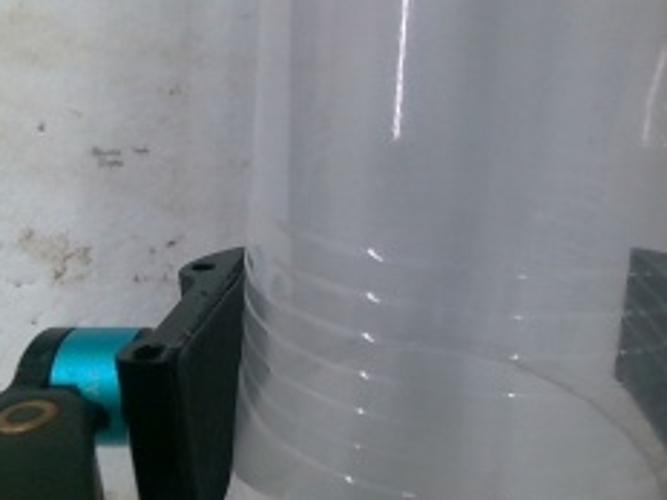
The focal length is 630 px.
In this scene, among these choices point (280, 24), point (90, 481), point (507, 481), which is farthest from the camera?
point (280, 24)

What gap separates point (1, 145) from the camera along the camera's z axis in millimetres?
188

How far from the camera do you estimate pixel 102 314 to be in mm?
180

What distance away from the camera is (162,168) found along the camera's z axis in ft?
0.603

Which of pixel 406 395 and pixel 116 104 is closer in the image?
pixel 406 395

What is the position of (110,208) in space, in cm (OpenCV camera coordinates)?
(-6.2, -1.2, 18.3)

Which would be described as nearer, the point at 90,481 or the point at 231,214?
the point at 90,481

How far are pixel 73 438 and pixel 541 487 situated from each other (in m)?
0.061

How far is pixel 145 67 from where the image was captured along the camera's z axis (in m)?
0.188

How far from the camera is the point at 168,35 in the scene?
0.189 meters

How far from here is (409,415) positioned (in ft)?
0.288

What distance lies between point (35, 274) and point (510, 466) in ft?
0.484

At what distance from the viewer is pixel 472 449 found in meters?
0.086

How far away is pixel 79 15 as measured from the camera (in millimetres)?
191

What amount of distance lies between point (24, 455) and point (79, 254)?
127mm

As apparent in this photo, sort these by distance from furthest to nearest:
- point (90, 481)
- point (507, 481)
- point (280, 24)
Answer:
point (280, 24)
point (507, 481)
point (90, 481)

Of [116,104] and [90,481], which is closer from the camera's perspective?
[90,481]

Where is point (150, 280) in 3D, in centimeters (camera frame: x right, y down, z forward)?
(-5.1, 0.9, 18.0)

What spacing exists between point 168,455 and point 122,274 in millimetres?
113

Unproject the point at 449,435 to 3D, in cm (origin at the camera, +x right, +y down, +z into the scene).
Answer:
(1.7, 2.6, 8.7)

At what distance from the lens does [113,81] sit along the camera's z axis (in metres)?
0.188

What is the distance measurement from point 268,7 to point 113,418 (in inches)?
5.27
